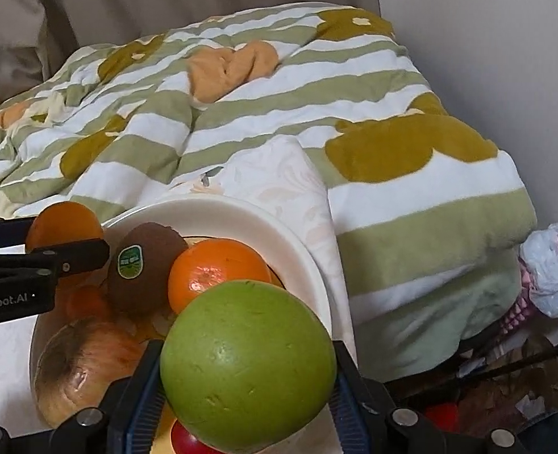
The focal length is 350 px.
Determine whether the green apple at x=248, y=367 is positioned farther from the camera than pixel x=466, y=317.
no
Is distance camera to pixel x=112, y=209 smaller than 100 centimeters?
yes
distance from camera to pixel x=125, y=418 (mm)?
~66 millimeters
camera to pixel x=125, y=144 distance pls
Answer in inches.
~22.0 inches
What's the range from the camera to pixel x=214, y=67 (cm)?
~71.3 centimeters
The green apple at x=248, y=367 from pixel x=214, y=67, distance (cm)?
~75.6 centimeters
